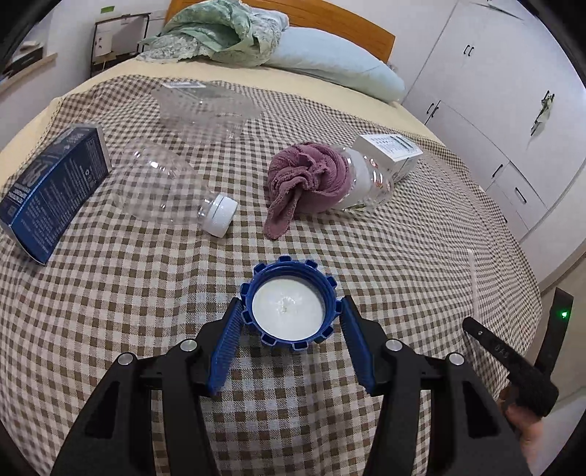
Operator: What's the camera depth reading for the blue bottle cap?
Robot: Roughly 12.6 cm from the viewpoint.
